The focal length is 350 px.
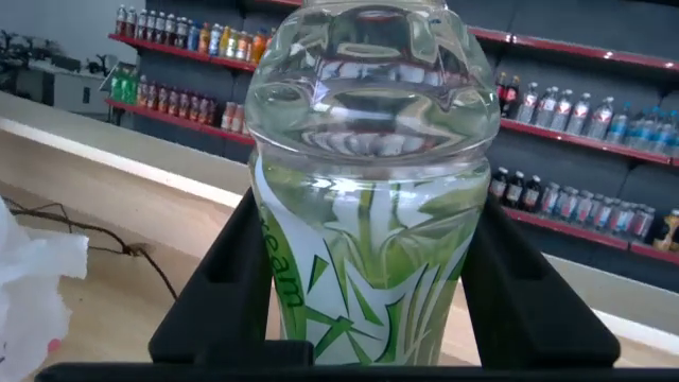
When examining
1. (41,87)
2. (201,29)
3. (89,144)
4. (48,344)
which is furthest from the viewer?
(41,87)

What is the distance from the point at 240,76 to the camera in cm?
208.6

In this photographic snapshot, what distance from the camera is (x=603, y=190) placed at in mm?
1677

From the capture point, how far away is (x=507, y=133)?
1.740 metres

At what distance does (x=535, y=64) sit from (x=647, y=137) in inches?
22.53

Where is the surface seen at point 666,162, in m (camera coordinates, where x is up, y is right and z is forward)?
(0.130, 1.352, 1.417)

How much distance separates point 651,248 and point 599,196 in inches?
10.93

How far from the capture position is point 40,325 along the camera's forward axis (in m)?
0.328

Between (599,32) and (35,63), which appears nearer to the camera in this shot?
(599,32)

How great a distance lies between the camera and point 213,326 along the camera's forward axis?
6.8 centimetres

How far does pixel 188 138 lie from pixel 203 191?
196.5cm

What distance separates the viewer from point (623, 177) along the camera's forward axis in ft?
5.368

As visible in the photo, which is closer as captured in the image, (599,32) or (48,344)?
(48,344)

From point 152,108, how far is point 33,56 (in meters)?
2.326

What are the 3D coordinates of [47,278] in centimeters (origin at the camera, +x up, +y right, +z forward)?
(-8.6, -29.5, 35.6)

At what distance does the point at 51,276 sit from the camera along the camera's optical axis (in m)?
0.361

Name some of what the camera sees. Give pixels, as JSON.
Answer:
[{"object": "bottle", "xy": [371, 159]}]

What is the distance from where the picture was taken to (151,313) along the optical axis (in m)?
0.432
